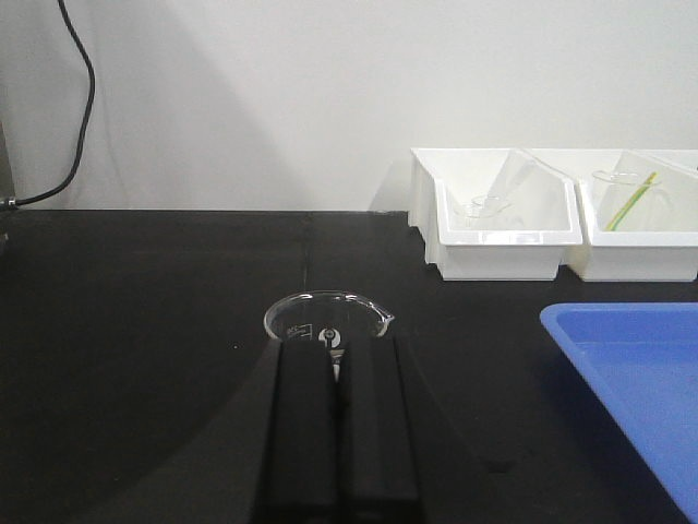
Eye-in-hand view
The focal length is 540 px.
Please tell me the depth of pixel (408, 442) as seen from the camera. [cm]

It's 7.8 cm away.

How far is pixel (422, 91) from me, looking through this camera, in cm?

Its depth is about 79.6 cm.

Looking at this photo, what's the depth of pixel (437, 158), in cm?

It's roughly 76.8 cm from the lens.

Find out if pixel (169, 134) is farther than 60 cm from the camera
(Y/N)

Y

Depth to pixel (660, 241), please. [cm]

I'd say 57.9 cm.

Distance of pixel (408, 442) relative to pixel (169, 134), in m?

That's roughly 0.799 m.

